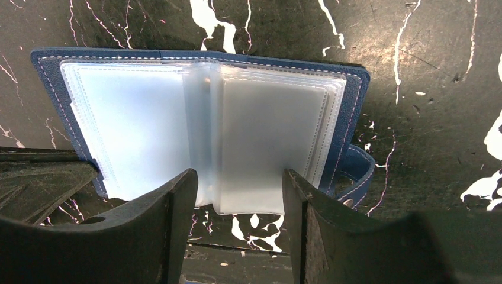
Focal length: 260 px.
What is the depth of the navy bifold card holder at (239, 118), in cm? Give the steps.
Real size ≈ 16.1 cm
Edges: (65, 128), (352, 136)
Size in pixels = √((352 - 65)² + (136 - 128)²) = 287 px
Distance = focal length × real size / size in pixels = 260 × 16.1 / 287 = 14.6 cm
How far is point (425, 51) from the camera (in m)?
0.111
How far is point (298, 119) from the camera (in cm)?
13.3
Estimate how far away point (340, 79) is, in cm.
12.0
